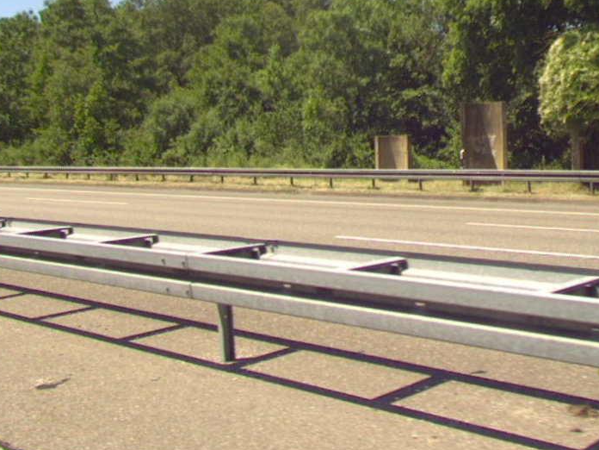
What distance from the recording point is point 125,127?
49327 mm

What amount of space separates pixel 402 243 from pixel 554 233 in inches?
119

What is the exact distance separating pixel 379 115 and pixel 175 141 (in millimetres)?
10867

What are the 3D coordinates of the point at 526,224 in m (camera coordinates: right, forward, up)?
(4.43, 16.54, 0.01)

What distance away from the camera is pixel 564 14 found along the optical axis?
88.0 ft

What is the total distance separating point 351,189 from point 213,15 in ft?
152

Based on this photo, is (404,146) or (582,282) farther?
(404,146)

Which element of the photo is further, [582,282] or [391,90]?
[391,90]

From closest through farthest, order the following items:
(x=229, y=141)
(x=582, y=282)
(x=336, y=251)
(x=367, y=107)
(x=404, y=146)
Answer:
1. (x=582, y=282)
2. (x=336, y=251)
3. (x=404, y=146)
4. (x=367, y=107)
5. (x=229, y=141)

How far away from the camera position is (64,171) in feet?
139

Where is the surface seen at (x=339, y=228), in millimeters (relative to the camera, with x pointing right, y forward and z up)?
(747, 15820, -67)

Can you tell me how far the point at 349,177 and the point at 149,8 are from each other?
157 feet

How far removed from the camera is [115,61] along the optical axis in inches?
2327

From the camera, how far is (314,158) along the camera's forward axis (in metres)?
34.4

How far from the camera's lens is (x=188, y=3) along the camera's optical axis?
7637cm

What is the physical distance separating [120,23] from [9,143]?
10.4 m

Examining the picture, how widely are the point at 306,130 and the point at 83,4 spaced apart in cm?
2947

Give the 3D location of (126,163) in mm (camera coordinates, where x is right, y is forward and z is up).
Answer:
(-8662, 43798, 3052)

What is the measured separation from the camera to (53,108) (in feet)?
156

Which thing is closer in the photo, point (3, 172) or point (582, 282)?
point (582, 282)

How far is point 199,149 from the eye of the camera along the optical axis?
40.5 metres

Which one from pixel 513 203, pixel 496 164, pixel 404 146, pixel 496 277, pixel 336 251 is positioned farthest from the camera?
pixel 404 146

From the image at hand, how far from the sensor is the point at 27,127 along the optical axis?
5764 cm
